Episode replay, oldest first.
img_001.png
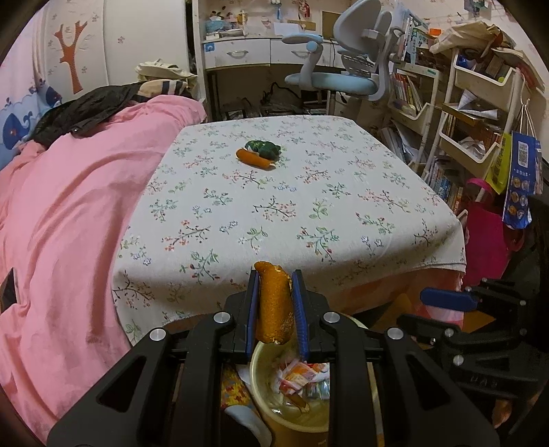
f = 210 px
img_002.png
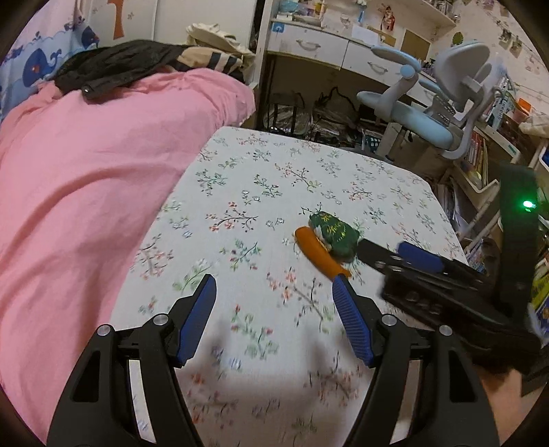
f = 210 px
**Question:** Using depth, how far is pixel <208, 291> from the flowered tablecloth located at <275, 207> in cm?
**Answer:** ~18.1 cm

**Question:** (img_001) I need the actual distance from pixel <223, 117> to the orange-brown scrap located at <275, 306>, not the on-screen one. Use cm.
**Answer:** roughly 167.4 cm

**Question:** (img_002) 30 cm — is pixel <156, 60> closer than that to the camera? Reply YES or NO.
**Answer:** NO

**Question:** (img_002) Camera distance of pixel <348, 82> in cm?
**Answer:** That's 132.6 cm.

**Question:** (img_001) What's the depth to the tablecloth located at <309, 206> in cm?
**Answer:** That's 27.3 cm.

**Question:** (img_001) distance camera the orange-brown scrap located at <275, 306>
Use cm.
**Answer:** Maybe 10.5 cm.

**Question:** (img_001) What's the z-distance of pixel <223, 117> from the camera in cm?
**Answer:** About 148.3 cm.

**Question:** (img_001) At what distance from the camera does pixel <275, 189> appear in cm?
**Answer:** Depth: 30.5 cm.

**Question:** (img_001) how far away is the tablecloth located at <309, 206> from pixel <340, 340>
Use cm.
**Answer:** Just about 22.0 cm.

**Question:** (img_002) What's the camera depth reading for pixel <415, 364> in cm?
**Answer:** Somewhere near 15.0 cm.

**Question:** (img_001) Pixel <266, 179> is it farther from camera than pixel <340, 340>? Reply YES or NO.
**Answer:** YES

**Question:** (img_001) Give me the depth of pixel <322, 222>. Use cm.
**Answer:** 25.0 cm, roughly.

